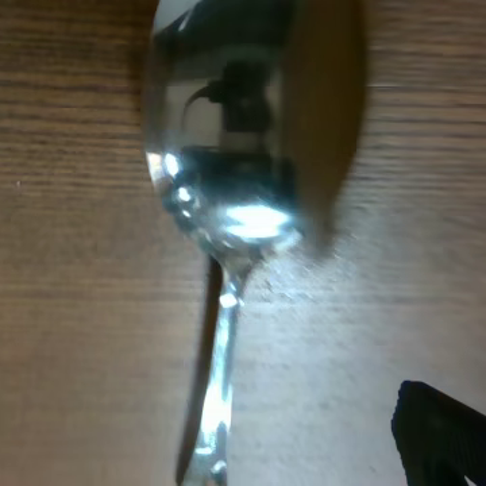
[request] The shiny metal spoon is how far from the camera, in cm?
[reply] 8.6 cm
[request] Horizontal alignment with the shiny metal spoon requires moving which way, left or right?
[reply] right
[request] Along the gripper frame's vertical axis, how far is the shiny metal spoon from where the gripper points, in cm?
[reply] 5.7 cm up
